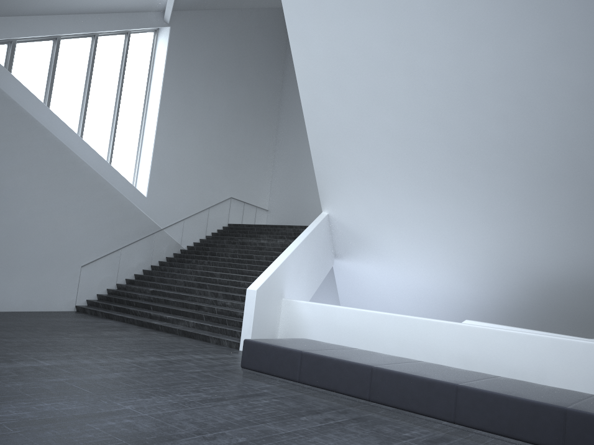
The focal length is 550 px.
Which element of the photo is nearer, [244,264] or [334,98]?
[334,98]

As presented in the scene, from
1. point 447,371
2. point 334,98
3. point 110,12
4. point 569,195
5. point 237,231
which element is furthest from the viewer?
point 237,231

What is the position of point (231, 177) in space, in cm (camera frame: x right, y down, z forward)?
(-271, -187, 2283)

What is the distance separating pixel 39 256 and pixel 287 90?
15.3 m

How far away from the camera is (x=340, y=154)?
14.5m

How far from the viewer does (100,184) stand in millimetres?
16223

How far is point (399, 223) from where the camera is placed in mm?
14854

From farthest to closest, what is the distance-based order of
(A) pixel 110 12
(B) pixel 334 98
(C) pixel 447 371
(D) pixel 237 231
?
(D) pixel 237 231
(A) pixel 110 12
(B) pixel 334 98
(C) pixel 447 371

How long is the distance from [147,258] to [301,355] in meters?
11.8

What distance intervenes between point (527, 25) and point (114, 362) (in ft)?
27.4

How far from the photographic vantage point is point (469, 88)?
1034 centimetres

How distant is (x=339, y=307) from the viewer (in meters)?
12.0

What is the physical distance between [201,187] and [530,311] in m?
12.4

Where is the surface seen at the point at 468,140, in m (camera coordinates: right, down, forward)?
(3.51, -1.68, 11.22)

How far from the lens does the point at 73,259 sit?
15.5 metres

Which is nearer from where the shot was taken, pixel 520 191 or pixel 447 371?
pixel 447 371

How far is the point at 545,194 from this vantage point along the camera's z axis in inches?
427

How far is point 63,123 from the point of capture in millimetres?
14893

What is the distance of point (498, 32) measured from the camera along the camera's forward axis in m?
9.18

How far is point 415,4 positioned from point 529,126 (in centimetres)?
303

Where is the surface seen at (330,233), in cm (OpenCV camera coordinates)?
(106, 36, 1751)

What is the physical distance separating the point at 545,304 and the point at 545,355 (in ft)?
14.2

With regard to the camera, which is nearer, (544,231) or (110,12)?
(544,231)
